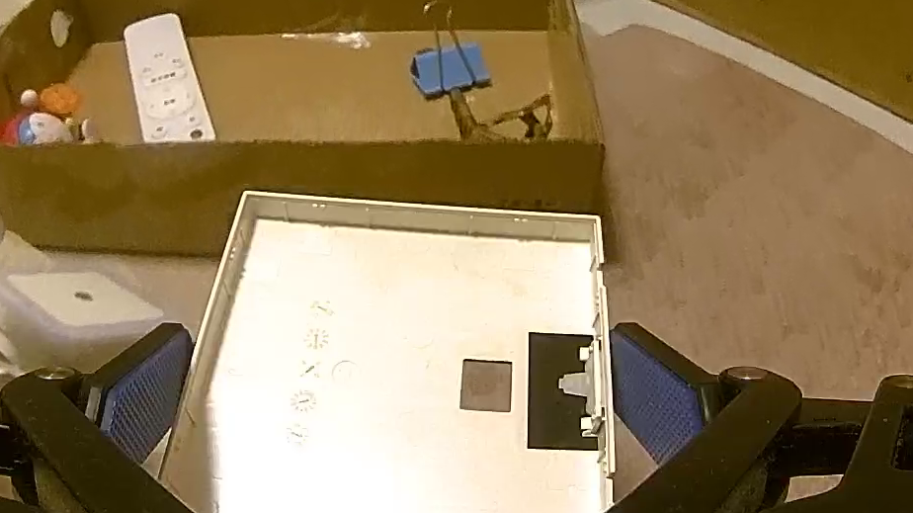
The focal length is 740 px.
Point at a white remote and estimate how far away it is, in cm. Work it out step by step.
Location: (167, 94)
Edges: (133, 93), (195, 74)
Apparent size = √((195 - 133)² + (93 - 74)²) = 65 px
Actual size ≈ 3.9 cm
Distance = focal length · actual size / apparent size = 740 · 3.9 / 65 = 44.4 cm
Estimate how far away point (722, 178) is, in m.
0.346
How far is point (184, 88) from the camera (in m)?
0.415
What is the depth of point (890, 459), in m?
0.062
